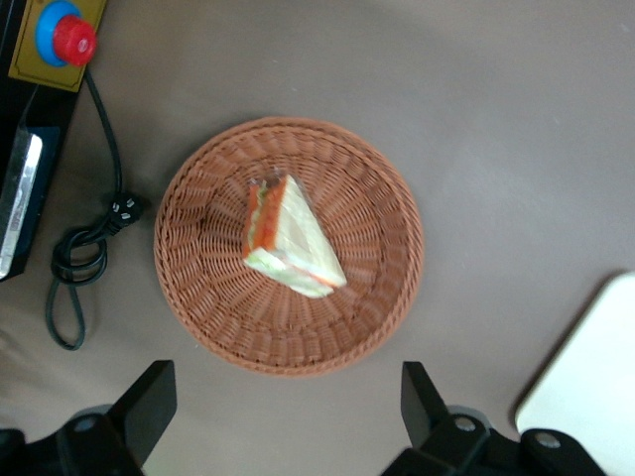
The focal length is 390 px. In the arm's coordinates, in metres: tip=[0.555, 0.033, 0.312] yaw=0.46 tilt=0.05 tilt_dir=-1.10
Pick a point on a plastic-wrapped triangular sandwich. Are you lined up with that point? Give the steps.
Plastic-wrapped triangular sandwich: pixel (288, 247)
Going straight down, the gripper lands at: (306, 250)
Error right in the picture ≈ -0.015 m
Error up in the picture ≈ 0.008 m
Picture right, in the arm's axes = (cos(yaw), sin(yaw)) = (cos(0.46), sin(0.46)) = (0.896, 0.444)
Picture up, in the arm's axes = (-sin(yaw), cos(yaw)) = (-0.444, 0.896)
Move = error right × picture right + error up × picture up = -0.015 × (0.896, 0.444) + 0.008 × (-0.444, 0.896) = (-0.017, 0.001) m
Goal = tip + move = (0.555, 0.033) + (-0.017, 0.001) = (0.538, 0.034) m
Distance to move = √((-0.017)² + 0.001²) = 0.017 m
Lined up (within 0.02 m)? 0.017 < 0.02, so yes
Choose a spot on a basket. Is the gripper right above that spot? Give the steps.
Basket: pixel (270, 329)
Going straight down, the gripper lands at: (306, 250)
Error right in the picture ≈ -0.049 m
Error up in the picture ≈ -0.123 m
Picture right, in the arm's axes = (cos(yaw), sin(yaw)) = (cos(0.46), sin(0.46)) = (0.896, 0.444)
Picture up, in the arm's axes = (-sin(yaw), cos(yaw)) = (-0.444, 0.896)
Move = error right × picture right + error up × picture up = -0.049 × (0.896, 0.444) + (-0.123) × (-0.444, 0.896) = (0.011, -0.132) m
Goal = tip + move = (0.555, 0.033) + (0.011, -0.132) = (0.566, -0.099) m
Distance to move = √(0.011² + (-0.132)²) = 0.132 m
Lined up (within 0.02 m)? 0.132 ≥ 0.02, so no
